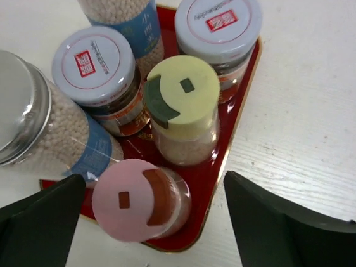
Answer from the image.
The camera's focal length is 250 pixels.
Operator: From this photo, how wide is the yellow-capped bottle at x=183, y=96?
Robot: About 4.2 cm.
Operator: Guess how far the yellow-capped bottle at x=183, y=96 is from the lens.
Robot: About 14.9 cm.
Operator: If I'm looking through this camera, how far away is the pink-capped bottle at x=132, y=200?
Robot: About 13.3 cm.
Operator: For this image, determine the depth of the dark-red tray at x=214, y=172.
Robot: About 23.8 cm.
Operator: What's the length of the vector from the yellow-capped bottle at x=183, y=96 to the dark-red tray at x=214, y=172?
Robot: About 11.1 cm.
